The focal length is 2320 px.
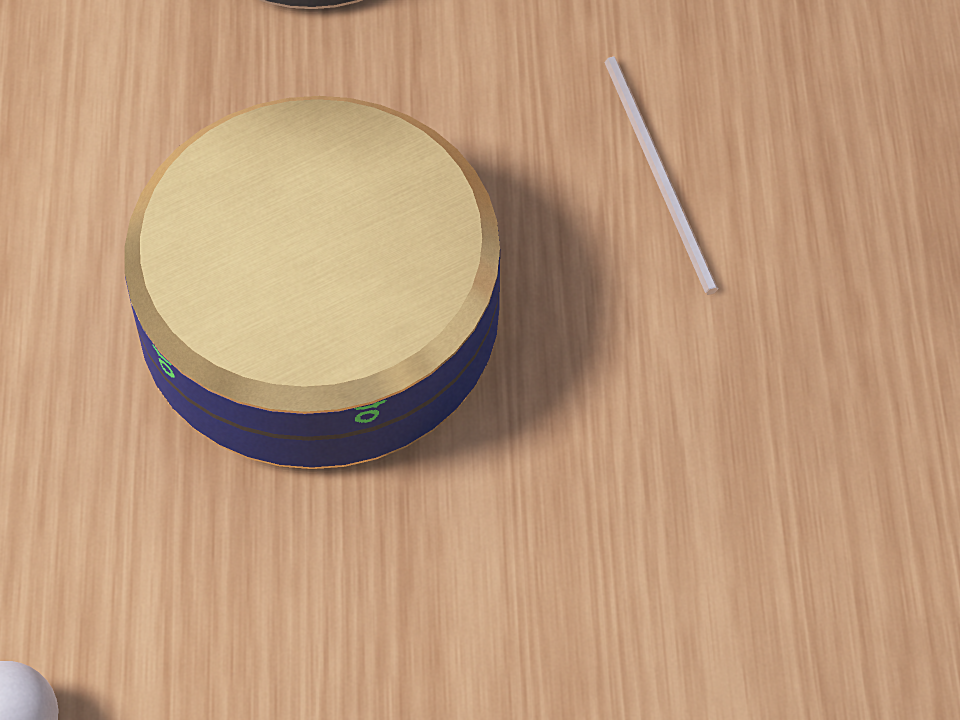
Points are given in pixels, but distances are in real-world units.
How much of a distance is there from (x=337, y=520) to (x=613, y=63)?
0.470 ft

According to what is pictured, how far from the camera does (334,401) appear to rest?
0.504 metres

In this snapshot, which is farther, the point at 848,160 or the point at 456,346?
the point at 848,160

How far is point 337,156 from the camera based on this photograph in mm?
534

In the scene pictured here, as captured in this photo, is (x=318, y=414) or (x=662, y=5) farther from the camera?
(x=662, y=5)

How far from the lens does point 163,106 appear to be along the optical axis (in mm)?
584

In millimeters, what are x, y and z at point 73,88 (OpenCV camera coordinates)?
(-103, -69, 587)

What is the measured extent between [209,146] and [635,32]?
124 mm

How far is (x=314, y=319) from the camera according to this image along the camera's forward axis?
512 millimetres

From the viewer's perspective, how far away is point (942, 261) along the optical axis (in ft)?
1.840

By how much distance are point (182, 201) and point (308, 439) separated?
0.205ft

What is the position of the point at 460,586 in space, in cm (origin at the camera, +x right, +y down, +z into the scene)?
(-0.4, 5.0, 51.8)

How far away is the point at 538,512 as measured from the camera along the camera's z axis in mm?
527

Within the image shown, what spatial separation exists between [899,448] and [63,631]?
0.636 ft

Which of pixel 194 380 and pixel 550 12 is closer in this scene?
pixel 194 380

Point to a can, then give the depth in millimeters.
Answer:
[315, 281], 517 millimeters

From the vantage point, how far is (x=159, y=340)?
51.2cm

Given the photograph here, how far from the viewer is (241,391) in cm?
50.5
